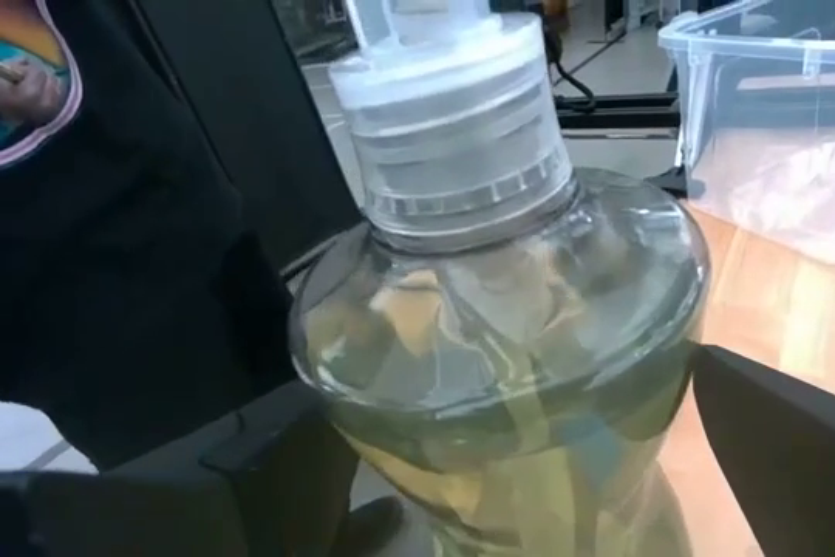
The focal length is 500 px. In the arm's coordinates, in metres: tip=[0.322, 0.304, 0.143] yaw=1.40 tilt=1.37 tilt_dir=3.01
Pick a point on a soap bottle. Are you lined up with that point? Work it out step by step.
Soap bottle: pixel (495, 341)
Going straight down, the gripper lands at: (539, 366)
Gap right in the picture ~ -0.005 m
Gap up in the picture ~ -0.018 m (measured in the arm's xy plane; from this camera angle, the point appears above the landing spot)
Picture right, in the arm's axes = (cos(yaw), sin(yaw)) = (cos(1.40), sin(1.40)) = (0.170, 0.985)
Picture up, in the arm's axes = (-sin(yaw), cos(yaw)) = (-0.985, 0.170)
Move = gap right * picture right + gap up * picture up = -0.005 * (0.170, 0.985) + (-0.018) * (-0.985, 0.170) = (0.017, -0.008) m
Goal = tip + move = (0.322, 0.304) + (0.017, -0.008) = (0.339, 0.296) m
Distance to move = sqrt(0.017**2 + (-0.008)**2) = 0.019 m
Lined up (within 0.02 m)? 0.019 < 0.02, so yes
